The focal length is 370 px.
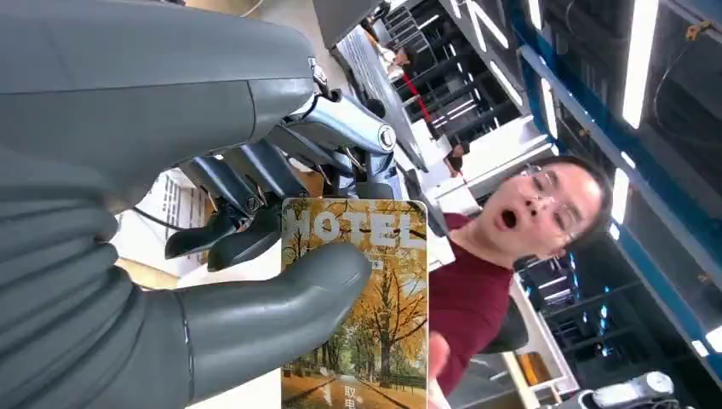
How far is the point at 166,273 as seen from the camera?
1.235 ft
